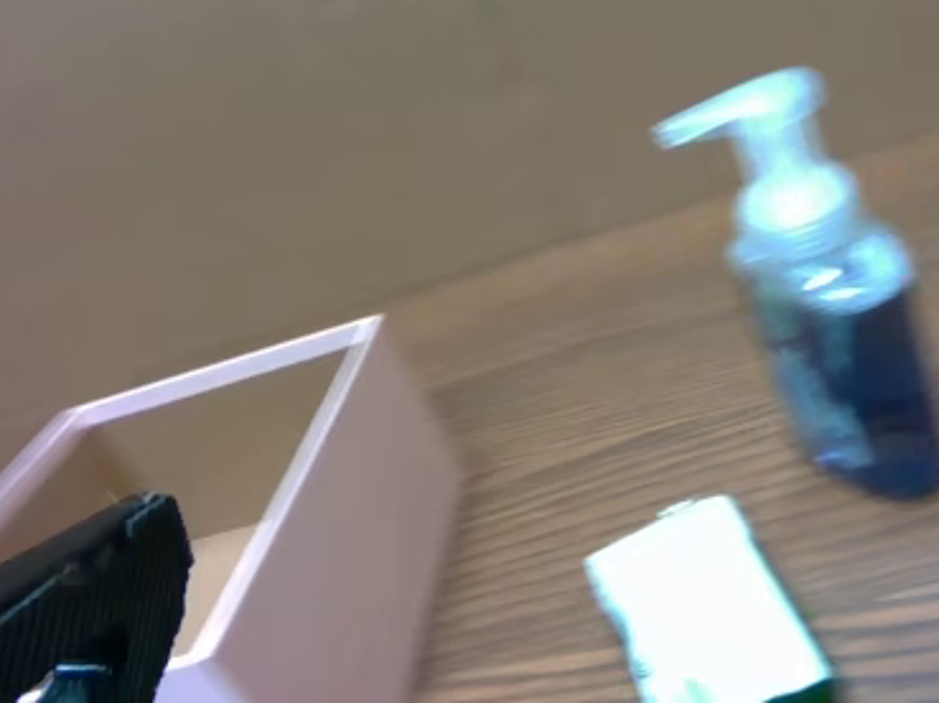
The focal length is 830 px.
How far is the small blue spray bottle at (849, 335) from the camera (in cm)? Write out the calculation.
True size ≈ 17.0 cm
Edges: (729, 89), (925, 492)
Size in the image = √((925 − 729)² + (492 − 89)²) = 448 px
Depth = focal length × true size ÷ size in the image = 830 × 17.0 ÷ 448 = 31.5 cm
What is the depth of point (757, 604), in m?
0.267
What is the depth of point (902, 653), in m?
0.266
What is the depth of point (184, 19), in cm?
59.8
